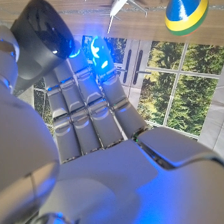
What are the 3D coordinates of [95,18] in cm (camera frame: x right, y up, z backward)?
(-5.1, 25.0, -40.8)

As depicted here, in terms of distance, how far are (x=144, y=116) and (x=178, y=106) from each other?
0.12 meters

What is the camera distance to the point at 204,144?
1.779 feet

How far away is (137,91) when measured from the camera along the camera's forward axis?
603 millimetres

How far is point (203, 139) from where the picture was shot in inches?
21.32

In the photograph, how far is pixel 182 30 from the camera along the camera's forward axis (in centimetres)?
24.1

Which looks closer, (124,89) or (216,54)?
(216,54)

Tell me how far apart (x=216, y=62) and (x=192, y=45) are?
0.291ft

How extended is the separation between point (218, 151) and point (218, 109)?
131mm

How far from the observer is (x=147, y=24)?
396 mm

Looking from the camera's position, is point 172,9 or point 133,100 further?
point 133,100

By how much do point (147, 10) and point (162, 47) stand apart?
0.840ft

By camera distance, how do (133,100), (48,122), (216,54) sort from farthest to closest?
(48,122) > (133,100) > (216,54)

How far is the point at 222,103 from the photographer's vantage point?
20.19 inches

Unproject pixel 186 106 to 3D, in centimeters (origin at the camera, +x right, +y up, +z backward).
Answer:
(25.9, 1.6, -54.9)

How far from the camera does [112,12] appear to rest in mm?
294

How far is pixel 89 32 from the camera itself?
1.929ft
